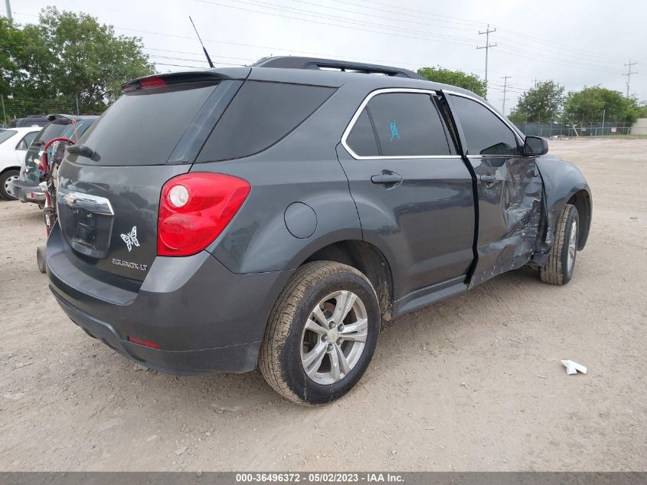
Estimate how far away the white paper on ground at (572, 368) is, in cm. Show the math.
Edges: (560, 360), (587, 372)
True span ≈ 18.2 cm
Span in pixels = √((587 - 560)² + (372 - 360)²) = 30 px
Focal length ≈ 490 px
Depth = focal length · true span / span in pixels = 490 · 18.2 / 30 = 297.3 cm
